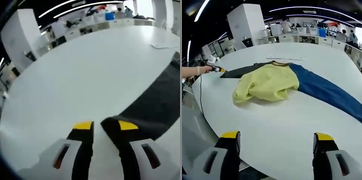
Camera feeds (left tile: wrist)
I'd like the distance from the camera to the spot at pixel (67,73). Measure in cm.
28.2 cm
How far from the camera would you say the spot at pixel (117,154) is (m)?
0.097 m
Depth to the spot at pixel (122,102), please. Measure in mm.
152 mm
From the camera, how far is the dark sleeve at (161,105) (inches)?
4.4 in
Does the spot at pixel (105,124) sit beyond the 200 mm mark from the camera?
no
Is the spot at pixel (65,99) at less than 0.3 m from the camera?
yes
